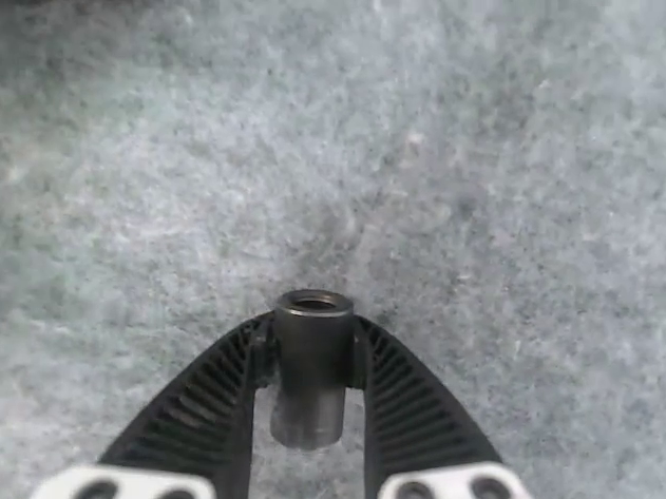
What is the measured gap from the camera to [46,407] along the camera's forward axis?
134mm

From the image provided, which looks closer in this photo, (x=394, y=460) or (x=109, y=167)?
(x=394, y=460)

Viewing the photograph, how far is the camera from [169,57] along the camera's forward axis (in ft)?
0.399

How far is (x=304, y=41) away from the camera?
0.122 meters

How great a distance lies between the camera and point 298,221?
12.9cm

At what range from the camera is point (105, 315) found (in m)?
0.131

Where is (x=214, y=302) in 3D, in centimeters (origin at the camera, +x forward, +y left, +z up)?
(13.1, 3.2, -1.5)

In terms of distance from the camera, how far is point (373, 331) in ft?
0.389

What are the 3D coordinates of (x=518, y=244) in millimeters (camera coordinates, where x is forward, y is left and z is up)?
(131, -51, 1)

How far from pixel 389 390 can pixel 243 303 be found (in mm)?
51

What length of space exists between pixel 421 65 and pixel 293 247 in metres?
0.058

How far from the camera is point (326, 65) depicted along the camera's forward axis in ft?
0.403

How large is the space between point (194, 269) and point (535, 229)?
0.093 m

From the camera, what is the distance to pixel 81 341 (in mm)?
132

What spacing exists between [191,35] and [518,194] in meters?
0.095

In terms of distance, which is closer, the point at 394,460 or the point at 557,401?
the point at 394,460

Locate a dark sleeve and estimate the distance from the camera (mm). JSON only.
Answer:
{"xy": [310, 357], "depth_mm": 111}
